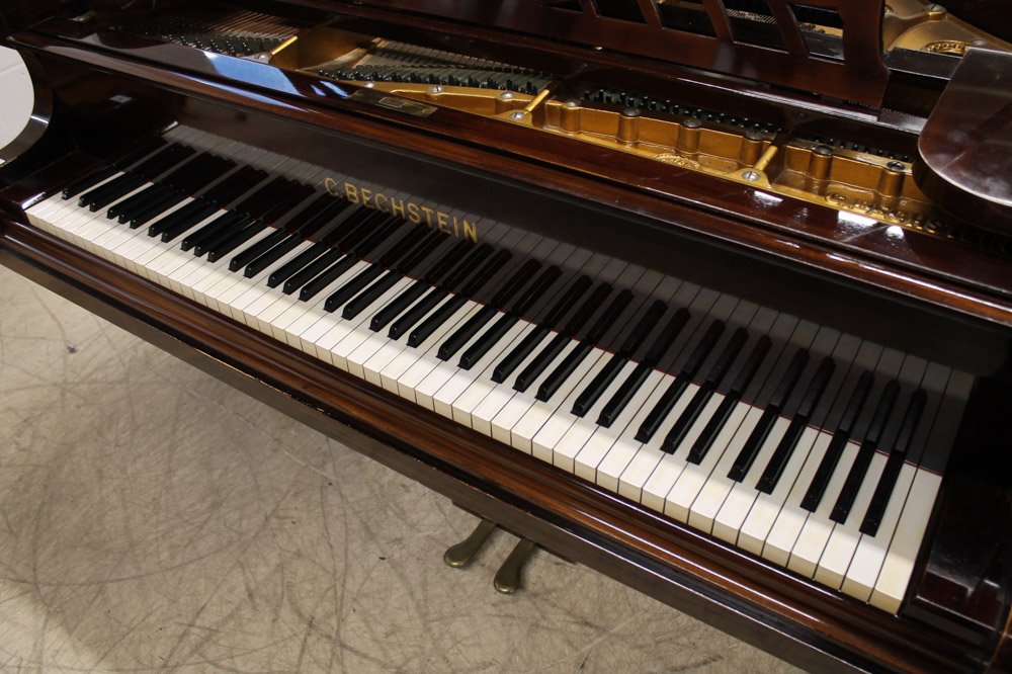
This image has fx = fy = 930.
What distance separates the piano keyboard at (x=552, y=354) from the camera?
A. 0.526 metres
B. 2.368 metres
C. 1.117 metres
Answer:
C.
